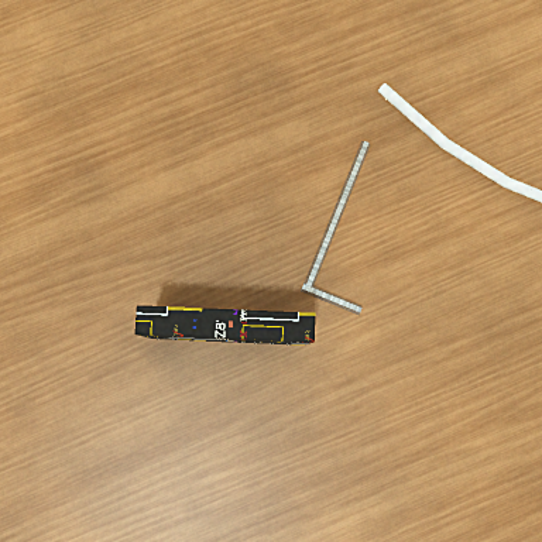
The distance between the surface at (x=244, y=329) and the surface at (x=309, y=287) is 6.5 cm.
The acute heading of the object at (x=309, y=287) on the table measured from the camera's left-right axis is 68°.
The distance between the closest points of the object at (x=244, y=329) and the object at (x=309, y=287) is 1.3 cm.
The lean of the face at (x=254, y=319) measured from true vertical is 89°.
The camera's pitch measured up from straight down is 8°.
